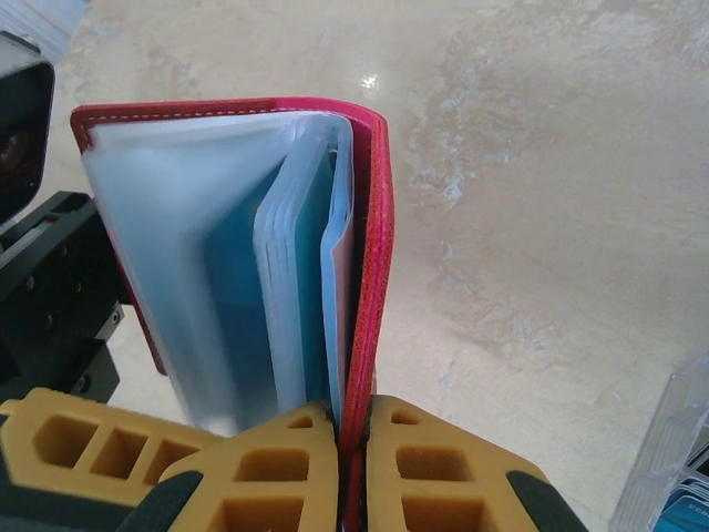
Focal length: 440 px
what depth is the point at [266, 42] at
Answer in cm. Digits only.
42.0
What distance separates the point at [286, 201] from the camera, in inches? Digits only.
3.2
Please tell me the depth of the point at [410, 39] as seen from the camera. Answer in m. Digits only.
0.361
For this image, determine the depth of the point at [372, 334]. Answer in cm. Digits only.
7.2
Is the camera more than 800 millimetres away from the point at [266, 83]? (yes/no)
no
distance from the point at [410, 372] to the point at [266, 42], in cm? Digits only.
33.7
